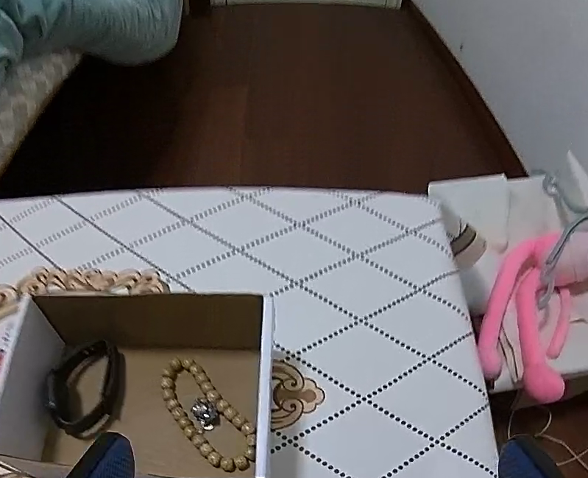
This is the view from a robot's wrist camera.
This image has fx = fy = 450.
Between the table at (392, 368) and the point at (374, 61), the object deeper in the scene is the point at (374, 61).
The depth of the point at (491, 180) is 32.1 inches.
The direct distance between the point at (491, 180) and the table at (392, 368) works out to 24.2 inches.
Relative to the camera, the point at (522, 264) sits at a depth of 27.5 inches.
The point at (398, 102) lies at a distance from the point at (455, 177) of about 15.0 inches.
